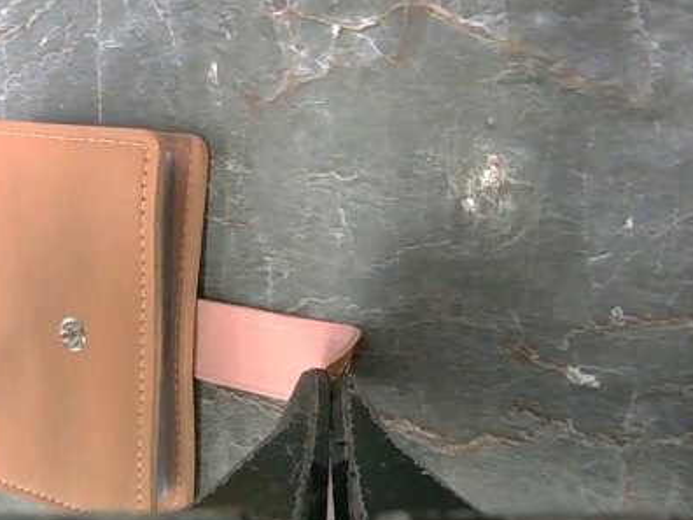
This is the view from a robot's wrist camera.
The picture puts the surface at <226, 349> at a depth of 17.2 cm.
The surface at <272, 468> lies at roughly 9.2 cm from the camera.
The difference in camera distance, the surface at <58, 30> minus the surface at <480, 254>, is 5.8 cm.
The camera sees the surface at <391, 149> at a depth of 14.6 cm.
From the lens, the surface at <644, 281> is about 12.3 cm away.
